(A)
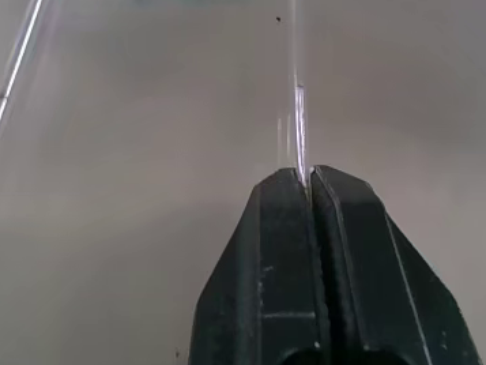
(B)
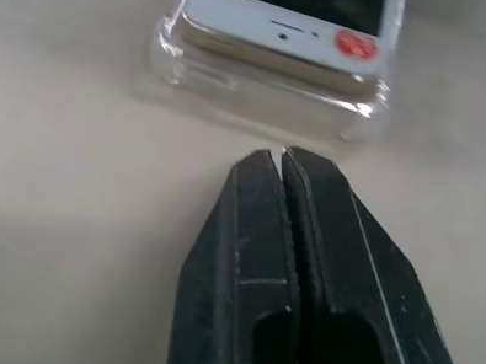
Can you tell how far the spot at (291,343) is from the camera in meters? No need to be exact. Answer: 0.06
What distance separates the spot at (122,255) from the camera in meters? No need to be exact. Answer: 0.09
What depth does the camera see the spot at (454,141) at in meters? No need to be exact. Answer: 0.12
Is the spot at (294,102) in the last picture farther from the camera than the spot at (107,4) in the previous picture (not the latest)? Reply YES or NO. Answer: NO
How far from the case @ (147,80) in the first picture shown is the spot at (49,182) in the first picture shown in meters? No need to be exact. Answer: 0.03
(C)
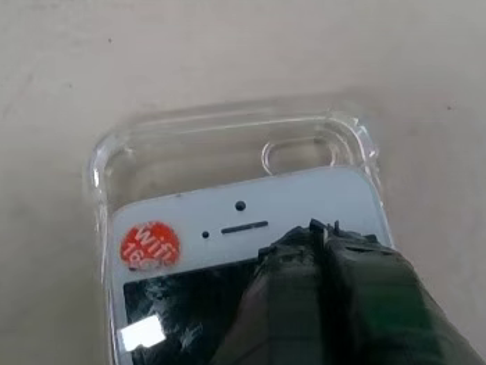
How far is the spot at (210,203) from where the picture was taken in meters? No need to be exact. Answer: 0.10
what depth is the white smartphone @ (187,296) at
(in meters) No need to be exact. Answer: 0.09
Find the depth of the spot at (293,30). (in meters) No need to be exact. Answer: 0.11
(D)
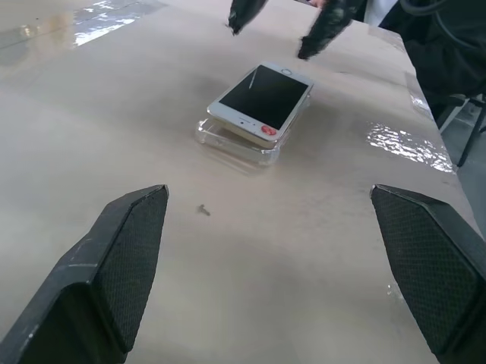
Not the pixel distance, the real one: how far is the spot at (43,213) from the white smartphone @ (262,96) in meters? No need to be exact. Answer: 0.17
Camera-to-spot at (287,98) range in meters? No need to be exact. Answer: 0.24
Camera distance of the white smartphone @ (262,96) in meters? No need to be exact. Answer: 0.23
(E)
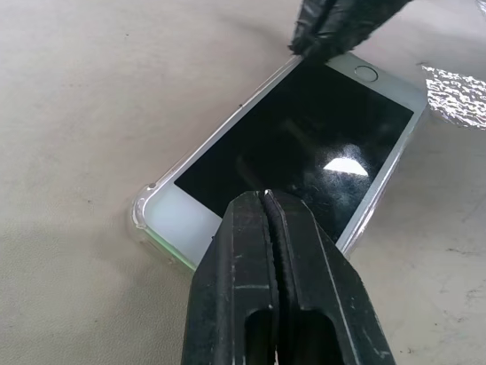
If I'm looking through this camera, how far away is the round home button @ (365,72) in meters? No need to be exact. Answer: 0.16
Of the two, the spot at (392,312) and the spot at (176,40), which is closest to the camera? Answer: spot at (392,312)
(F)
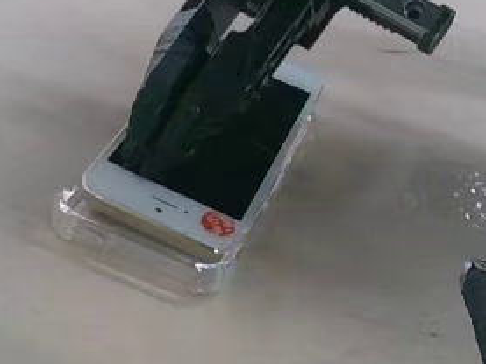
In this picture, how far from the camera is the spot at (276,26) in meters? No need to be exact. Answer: 0.23
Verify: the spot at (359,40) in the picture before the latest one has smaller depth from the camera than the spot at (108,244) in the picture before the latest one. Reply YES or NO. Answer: NO
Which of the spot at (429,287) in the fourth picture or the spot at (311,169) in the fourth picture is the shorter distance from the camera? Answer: spot at (429,287) in the fourth picture
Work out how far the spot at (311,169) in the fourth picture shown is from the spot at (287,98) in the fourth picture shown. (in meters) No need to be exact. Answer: 0.07
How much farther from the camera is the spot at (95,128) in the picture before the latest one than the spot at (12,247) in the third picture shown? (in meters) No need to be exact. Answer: 0.02
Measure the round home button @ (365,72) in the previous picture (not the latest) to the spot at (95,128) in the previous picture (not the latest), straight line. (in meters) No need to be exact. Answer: 0.12
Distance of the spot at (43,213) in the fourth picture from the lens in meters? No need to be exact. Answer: 0.13
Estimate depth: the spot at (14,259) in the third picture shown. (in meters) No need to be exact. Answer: 0.09
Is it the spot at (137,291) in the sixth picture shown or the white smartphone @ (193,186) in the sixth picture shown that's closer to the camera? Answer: spot at (137,291) in the sixth picture shown
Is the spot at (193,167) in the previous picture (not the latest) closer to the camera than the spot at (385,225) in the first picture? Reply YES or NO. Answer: NO
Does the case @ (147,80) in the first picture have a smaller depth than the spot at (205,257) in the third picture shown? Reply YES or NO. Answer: NO
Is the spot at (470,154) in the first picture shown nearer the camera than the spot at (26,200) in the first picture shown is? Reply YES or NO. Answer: NO
